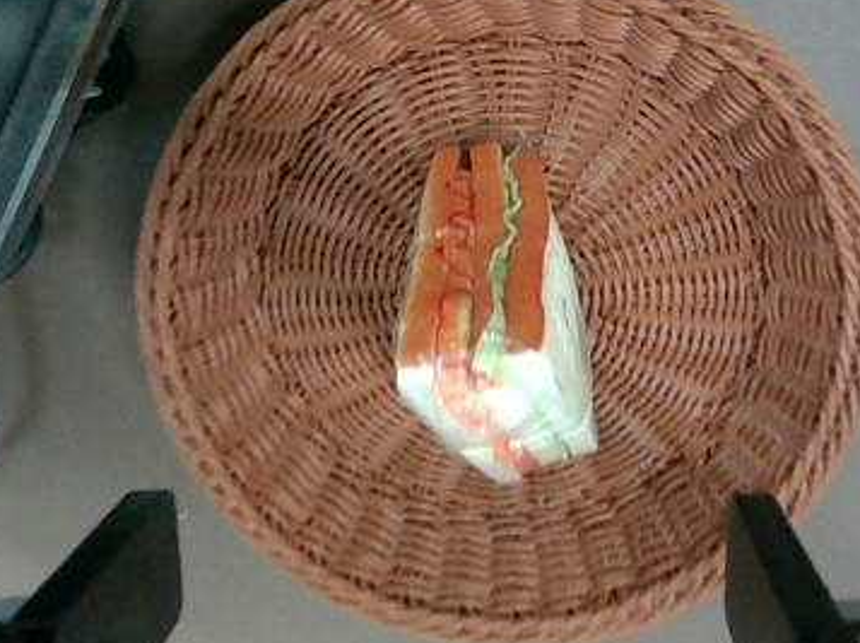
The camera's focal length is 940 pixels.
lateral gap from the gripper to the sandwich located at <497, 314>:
0.3 cm to the right
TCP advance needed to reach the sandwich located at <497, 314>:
13.6 cm
